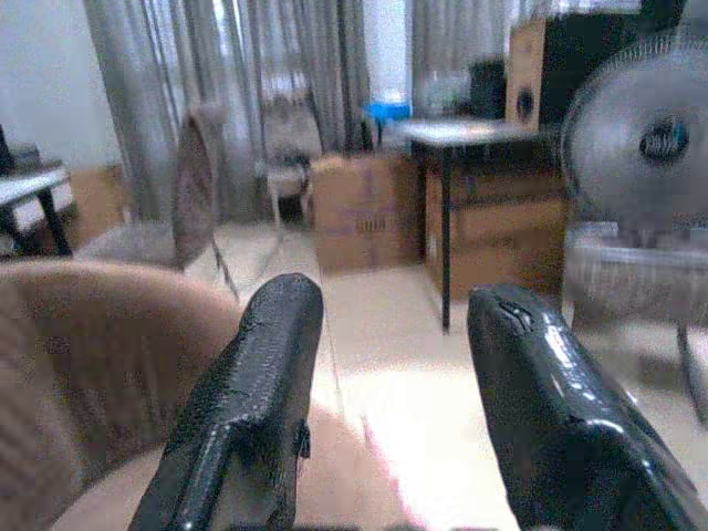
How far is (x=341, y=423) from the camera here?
0.76 metres

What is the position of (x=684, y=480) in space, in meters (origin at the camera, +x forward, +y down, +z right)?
(0.064, 0.031, 0.047)

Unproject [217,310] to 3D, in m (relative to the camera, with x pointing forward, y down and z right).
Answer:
(0.752, 0.075, -0.233)

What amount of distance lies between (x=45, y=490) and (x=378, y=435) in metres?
0.50

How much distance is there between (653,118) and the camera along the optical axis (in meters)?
1.05

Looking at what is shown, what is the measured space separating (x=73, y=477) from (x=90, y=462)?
26 mm

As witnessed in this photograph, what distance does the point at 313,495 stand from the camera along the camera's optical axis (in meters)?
0.60

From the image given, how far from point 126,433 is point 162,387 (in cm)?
8.9

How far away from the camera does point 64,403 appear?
2.164ft

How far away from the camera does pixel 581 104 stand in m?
1.16

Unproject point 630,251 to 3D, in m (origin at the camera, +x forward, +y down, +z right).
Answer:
(1.153, -0.034, 0.698)

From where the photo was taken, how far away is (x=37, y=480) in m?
0.63

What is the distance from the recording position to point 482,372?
9.1 centimetres

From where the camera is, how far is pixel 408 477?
710 mm

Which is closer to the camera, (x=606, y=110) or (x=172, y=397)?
(x=172, y=397)

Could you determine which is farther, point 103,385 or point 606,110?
point 606,110

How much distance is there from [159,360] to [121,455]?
0.16 metres

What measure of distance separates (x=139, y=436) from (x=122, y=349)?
149 millimetres

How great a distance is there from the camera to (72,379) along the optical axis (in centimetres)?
66.6

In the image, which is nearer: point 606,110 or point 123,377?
point 123,377

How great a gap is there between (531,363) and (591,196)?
1.29 m
